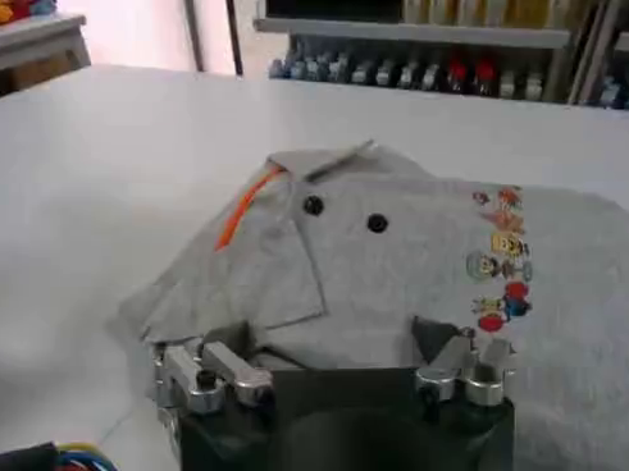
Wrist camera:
| the point at (x=536, y=292) depth | 247 mm |
| farther from lens, the point at (x=616, y=115) or the point at (x=446, y=286) | the point at (x=616, y=115) |
| depth of the point at (x=477, y=39) | 1123 mm |
| the point at (x=172, y=167) distance to camera | 410 mm |
| estimated depth of the point at (x=379, y=40) | 1418 mm |
| camera-to-point at (x=533, y=351) distance | 217 mm |
